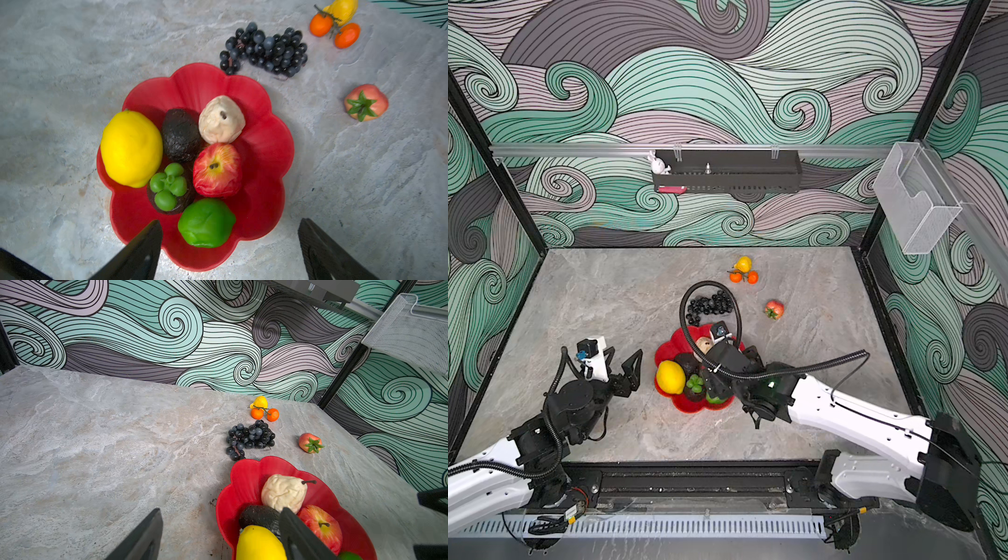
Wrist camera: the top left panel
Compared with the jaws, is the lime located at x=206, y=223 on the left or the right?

left

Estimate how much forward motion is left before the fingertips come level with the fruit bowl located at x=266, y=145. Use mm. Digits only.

152

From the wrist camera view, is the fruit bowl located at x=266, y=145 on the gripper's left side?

No.

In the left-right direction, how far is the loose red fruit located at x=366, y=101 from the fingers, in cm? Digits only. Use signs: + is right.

+22

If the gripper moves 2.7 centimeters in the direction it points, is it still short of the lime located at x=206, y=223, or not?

Yes.

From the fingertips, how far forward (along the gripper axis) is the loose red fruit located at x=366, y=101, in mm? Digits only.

191

